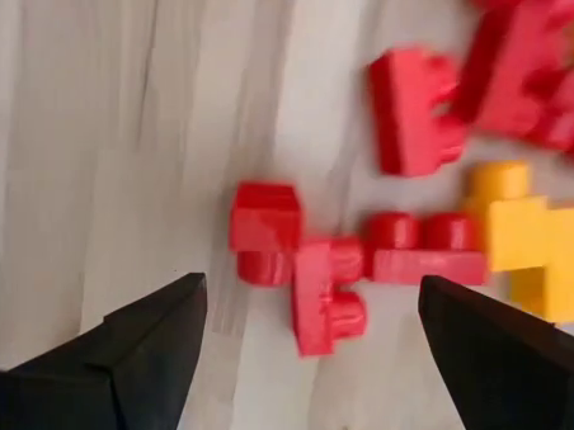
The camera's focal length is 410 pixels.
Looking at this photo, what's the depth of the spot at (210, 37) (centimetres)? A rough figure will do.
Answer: 22
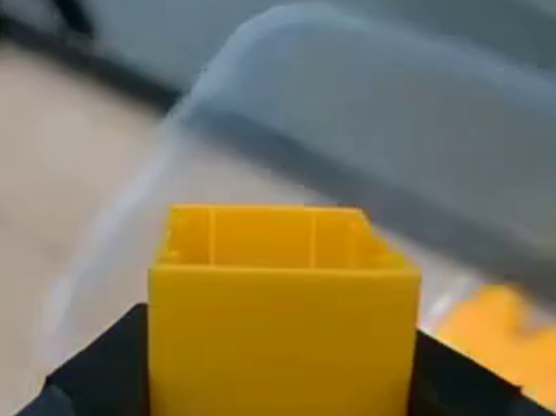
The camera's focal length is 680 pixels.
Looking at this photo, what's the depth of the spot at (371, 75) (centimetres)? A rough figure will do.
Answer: 31
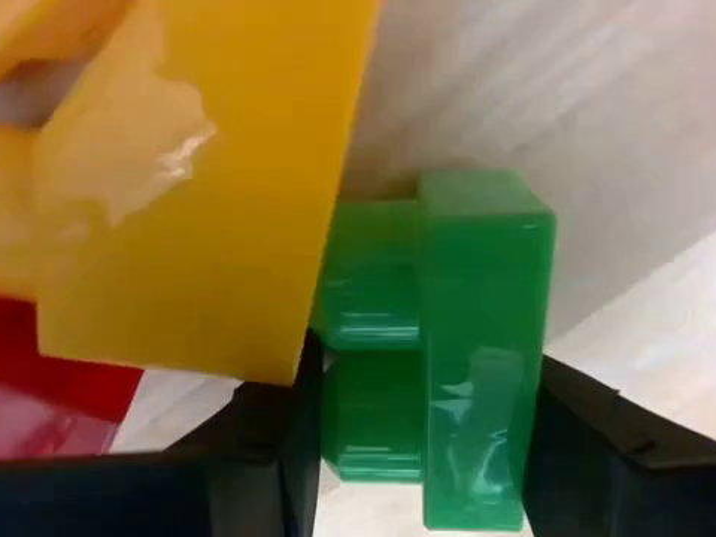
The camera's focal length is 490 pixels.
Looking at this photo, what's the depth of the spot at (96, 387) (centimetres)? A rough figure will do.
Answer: 8
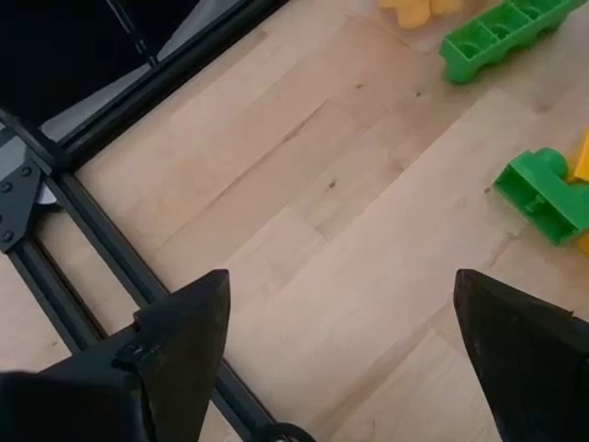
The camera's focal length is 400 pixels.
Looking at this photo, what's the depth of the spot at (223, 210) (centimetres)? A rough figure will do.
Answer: 32
